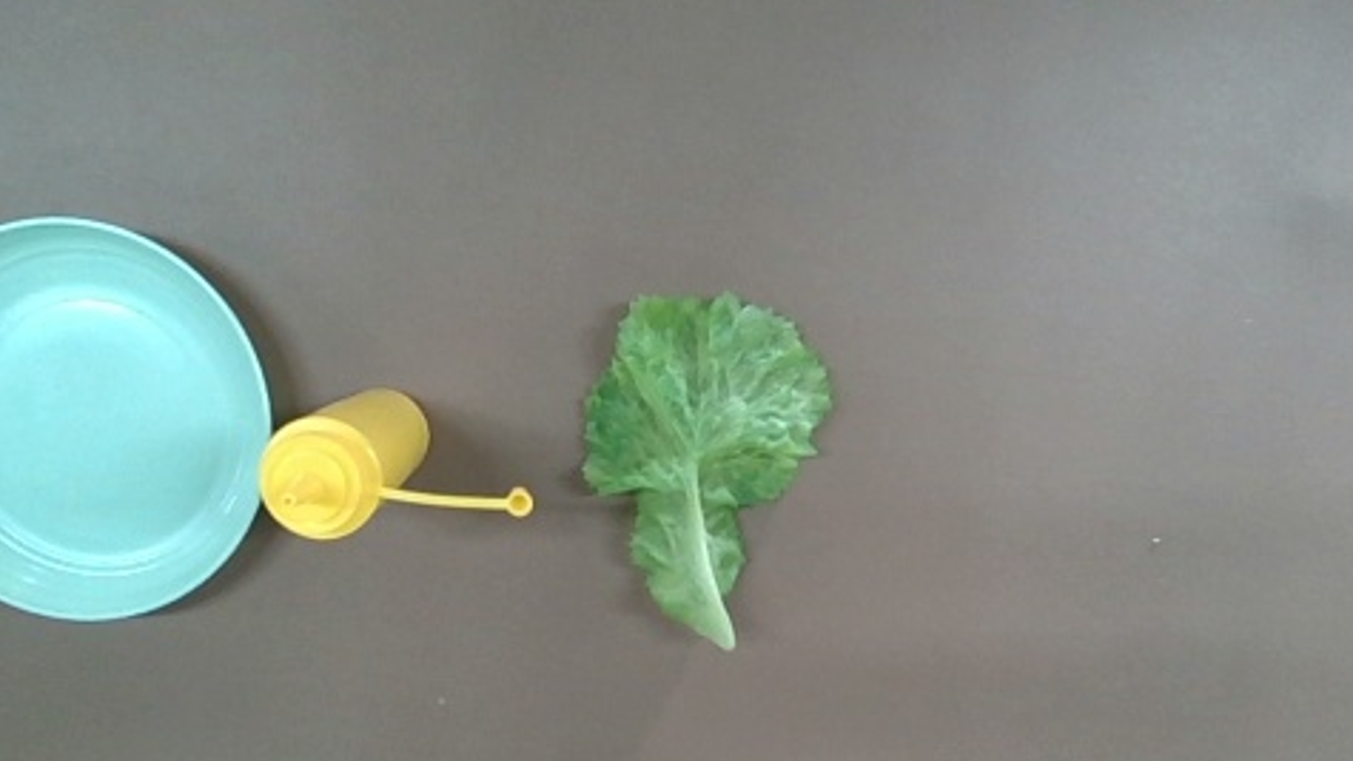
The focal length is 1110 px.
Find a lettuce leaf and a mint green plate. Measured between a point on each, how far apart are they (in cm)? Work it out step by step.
Lettuce leaf: pixel (710, 400), depth ≈ 54.0 cm
Mint green plate: pixel (69, 400), depth ≈ 55.6 cm
Offset across the image ≈ 32.2 cm
Depth offset = 55.6 - 54.0 = 1.6 cm
Total distance = √(offset across the image² + depth offset²) = √(32.2² + 1.6²) = 32.2 cm
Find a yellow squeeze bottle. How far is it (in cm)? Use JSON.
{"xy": [343, 463], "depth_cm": 41.4}
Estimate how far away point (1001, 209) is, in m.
0.538
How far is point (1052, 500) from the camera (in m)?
0.561
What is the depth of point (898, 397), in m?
0.554
